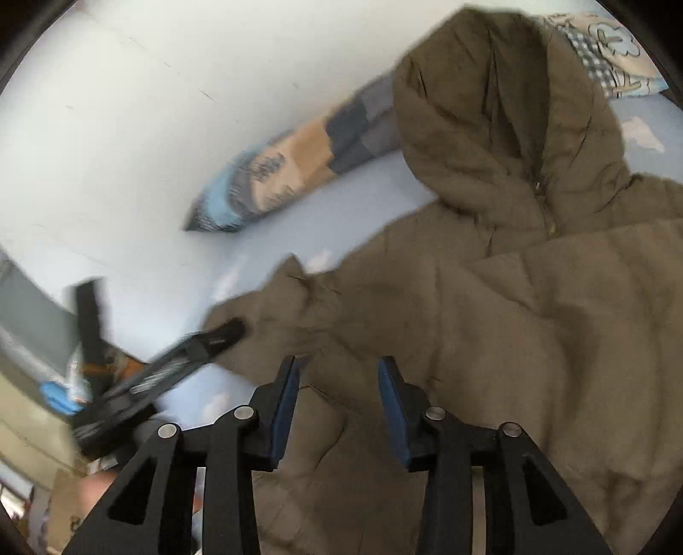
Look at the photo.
Of the point at (488, 256) and the point at (352, 355), the camera is farther from the point at (352, 355).
In the depth comparison of the point at (489, 160) and the point at (342, 202), the closer one is the point at (489, 160).
Looking through the camera, the point at (137, 284) is about 26.4 inches away.
The point at (368, 415) appears at a camera distance of 7.1 inches.
The segment joining the point at (137, 284) and the point at (308, 459) has a length of 31.8 inches.
The distance separating the point at (352, 355) and the point at (342, 202) is roughly 14.3 inches.
